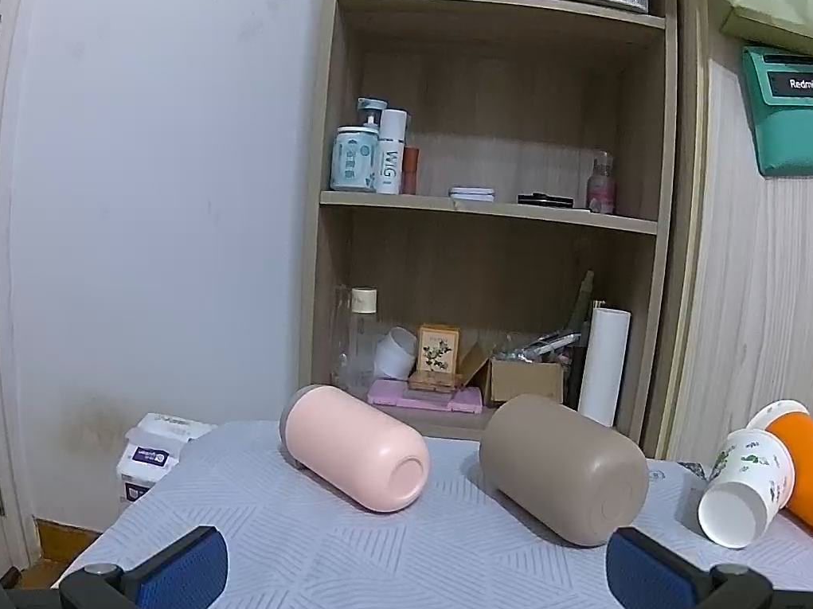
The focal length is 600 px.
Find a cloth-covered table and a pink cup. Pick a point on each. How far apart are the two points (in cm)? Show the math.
Cloth-covered table: pixel (404, 603), depth ≈ 28.9 cm
Pink cup: pixel (360, 452), depth ≈ 37.0 cm
Difference across the image ≈ 7.5 cm
Depth difference = 37.0 − 28.9 = 8.1 cm
Total distance = √(difference across the image² + depth difference²) = √(7.5² + 8.1²) = 11.0 cm
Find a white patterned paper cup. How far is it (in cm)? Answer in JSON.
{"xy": [744, 488], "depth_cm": 34.4}
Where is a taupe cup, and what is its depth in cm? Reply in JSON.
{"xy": [567, 470], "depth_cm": 34.2}
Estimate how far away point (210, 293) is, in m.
1.151
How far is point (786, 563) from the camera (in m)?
0.336
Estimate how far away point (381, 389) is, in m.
0.932
